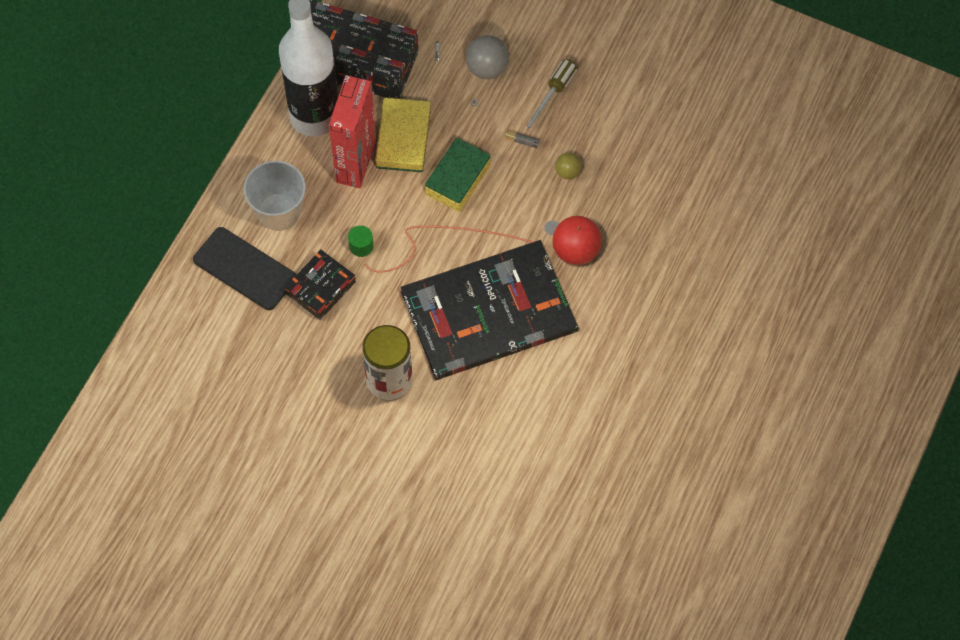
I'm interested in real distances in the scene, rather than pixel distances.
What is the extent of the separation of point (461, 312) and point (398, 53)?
1.364 ft

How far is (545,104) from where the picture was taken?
3006 millimetres

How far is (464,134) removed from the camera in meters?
3.002

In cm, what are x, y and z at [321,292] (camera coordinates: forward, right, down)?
(286.5, -22.7, -3.9)

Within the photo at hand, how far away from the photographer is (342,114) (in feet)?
9.235

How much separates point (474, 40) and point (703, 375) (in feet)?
2.027

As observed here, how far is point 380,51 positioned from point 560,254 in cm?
41.8

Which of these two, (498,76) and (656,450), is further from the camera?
(498,76)

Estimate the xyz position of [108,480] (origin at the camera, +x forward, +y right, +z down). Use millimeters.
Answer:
(2776, -516, 223)

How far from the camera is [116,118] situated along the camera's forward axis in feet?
12.372

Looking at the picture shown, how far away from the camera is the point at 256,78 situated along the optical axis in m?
3.808

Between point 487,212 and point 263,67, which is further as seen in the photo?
point 263,67

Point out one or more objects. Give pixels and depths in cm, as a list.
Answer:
- book (488, 309): 286.6 cm
- can (387, 362): 271.8 cm

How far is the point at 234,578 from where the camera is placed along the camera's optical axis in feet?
8.924

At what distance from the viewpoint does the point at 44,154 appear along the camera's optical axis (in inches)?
147.19

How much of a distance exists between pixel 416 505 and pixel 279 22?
140.7cm

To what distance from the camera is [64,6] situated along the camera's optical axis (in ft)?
12.700

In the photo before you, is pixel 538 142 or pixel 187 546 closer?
pixel 187 546
